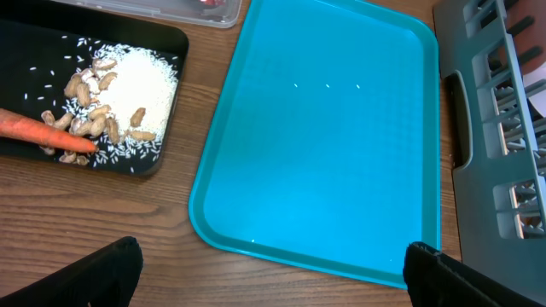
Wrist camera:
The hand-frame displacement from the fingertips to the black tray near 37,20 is 11.4 inches to the left, 2.8 inches up and 11.9 inches forward.
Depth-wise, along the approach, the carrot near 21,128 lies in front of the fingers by 7.4 inches.
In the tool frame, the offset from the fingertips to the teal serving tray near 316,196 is 2.0 inches to the right, 4.9 inches down and 8.3 inches forward.
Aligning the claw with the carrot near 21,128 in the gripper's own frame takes 10.0 inches to the left and 1.0 inches down.
